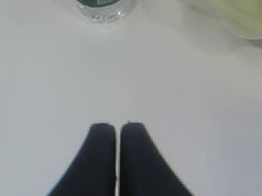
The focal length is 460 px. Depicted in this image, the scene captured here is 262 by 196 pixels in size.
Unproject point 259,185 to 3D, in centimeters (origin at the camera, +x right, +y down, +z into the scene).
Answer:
(9.4, 6.3, 35.9)

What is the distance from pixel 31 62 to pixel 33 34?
0.036m

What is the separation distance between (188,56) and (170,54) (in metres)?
0.017

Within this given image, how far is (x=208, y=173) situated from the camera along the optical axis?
0.367 m

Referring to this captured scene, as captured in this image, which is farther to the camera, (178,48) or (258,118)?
(178,48)

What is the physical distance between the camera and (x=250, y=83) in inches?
15.95

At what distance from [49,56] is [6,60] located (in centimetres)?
4.4

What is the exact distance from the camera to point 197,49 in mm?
430

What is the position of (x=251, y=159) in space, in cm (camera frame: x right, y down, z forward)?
(9.1, 4.6, 36.9)

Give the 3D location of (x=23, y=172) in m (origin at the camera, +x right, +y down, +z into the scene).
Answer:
(-0.087, 0.060, 0.385)

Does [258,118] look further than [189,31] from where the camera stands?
No

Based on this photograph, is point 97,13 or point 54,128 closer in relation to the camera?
point 54,128

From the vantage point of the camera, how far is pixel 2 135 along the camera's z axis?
1.329 feet

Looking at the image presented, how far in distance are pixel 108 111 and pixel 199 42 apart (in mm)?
109

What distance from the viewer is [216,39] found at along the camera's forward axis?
0.433 meters

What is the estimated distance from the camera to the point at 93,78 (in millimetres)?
426

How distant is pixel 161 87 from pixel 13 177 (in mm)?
146

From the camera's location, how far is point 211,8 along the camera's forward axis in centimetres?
40.5

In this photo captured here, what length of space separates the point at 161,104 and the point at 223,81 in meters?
0.058

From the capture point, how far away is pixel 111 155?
101 mm

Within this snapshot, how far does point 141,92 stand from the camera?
412mm
